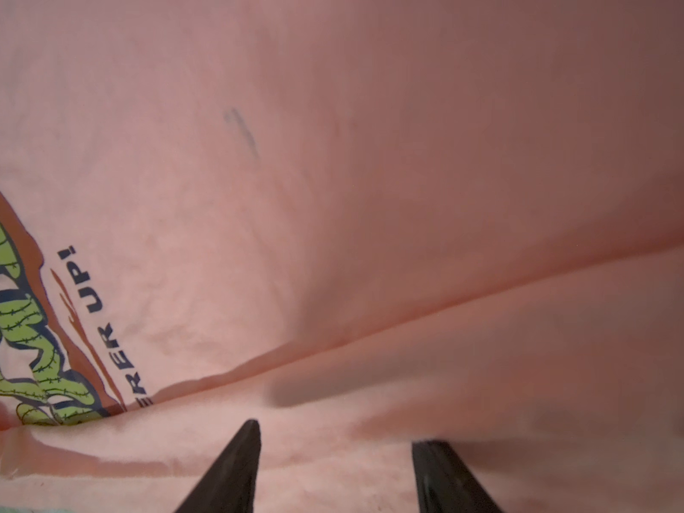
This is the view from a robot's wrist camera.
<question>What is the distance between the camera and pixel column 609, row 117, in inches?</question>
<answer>2.3 inches</answer>
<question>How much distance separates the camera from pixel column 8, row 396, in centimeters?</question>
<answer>21.6 centimeters</answer>
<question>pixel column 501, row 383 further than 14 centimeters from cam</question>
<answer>no</answer>
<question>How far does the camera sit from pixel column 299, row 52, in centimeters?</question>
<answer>7.5 centimeters</answer>
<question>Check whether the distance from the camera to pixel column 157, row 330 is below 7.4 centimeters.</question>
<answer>no</answer>
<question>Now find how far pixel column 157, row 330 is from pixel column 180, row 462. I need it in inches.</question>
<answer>3.0 inches</answer>
